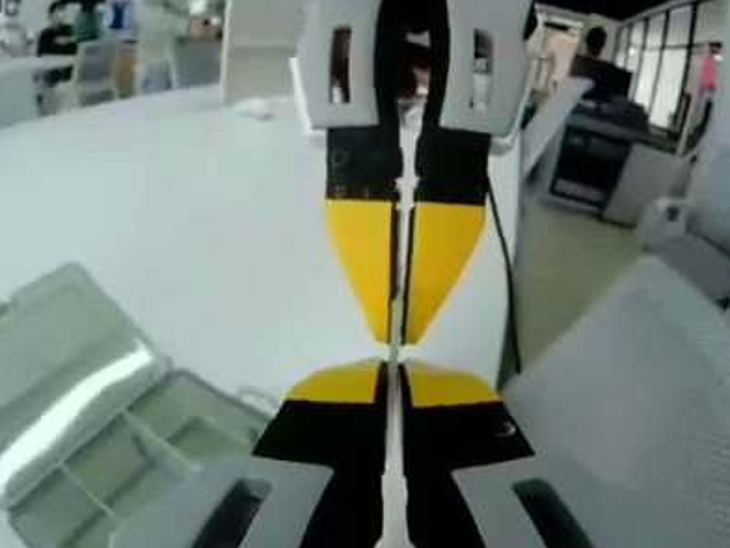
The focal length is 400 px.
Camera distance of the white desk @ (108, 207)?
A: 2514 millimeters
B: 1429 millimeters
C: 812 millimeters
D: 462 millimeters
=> D: 462 millimeters
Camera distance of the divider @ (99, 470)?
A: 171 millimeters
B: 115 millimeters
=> A: 171 millimeters
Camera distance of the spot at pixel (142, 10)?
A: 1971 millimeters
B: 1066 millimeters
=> B: 1066 millimeters
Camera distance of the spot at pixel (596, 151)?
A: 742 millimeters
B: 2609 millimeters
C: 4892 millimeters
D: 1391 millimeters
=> B: 2609 millimeters
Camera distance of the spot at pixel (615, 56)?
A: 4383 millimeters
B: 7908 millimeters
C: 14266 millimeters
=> A: 4383 millimeters
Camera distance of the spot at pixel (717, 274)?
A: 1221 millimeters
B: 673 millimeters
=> A: 1221 millimeters
